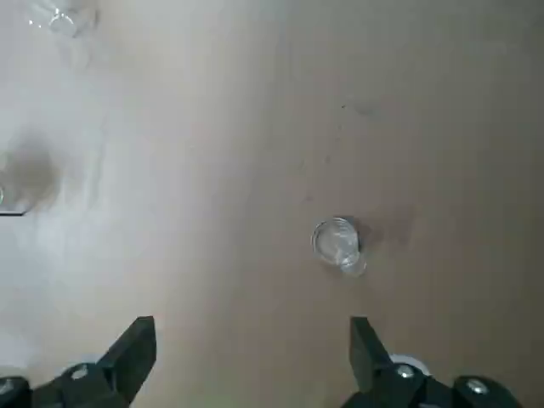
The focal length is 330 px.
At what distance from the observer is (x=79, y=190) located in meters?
0.584

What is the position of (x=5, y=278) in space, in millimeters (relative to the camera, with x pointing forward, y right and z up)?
(597, -489, -134)

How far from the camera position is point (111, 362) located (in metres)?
0.106

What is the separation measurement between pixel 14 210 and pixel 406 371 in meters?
0.701

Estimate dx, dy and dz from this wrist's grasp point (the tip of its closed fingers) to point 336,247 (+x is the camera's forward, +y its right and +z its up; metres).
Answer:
(0.456, 0.126, -0.024)

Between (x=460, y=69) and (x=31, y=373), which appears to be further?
(x=31, y=373)

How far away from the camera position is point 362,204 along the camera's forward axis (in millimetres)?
606

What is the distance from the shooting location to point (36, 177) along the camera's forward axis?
22.76 inches

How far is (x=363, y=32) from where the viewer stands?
569 millimetres

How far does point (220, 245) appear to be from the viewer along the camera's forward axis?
23.81 inches

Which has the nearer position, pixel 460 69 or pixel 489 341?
pixel 460 69

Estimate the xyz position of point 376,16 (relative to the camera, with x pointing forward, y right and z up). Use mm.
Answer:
(566, 179, 328)

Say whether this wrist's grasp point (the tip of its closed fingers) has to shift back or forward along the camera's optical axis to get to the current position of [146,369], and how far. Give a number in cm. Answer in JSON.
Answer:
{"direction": "back", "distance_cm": 2.5}

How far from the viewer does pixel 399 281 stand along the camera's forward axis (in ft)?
2.057

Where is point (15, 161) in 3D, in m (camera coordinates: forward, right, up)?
(0.573, -0.452, 0.076)

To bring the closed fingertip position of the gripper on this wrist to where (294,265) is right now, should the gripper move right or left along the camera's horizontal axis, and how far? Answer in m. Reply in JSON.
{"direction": "right", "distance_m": 0.048}

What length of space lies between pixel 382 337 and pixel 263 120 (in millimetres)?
473

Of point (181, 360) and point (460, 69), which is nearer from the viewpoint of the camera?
point (460, 69)

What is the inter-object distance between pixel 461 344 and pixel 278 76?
2.047ft

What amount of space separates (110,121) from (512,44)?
72.2 cm

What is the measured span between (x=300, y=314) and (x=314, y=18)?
0.536m

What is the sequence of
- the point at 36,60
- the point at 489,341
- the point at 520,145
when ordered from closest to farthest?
the point at 36,60
the point at 520,145
the point at 489,341

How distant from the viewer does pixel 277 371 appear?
0.641 m

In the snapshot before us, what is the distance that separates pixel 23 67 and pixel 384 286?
0.749 metres

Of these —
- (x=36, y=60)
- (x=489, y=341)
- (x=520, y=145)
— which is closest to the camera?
(x=36, y=60)

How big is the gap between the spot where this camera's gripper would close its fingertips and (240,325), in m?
0.505

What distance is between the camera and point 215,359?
2.075 ft
